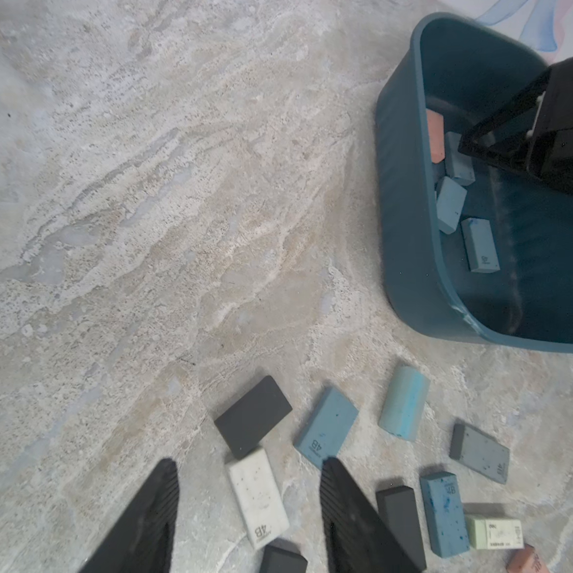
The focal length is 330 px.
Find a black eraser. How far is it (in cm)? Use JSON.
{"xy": [254, 416], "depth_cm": 20.2}
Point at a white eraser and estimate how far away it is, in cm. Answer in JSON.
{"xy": [259, 495], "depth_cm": 19.3}
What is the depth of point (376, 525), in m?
0.07
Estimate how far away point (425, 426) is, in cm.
24.4
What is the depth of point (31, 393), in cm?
18.0
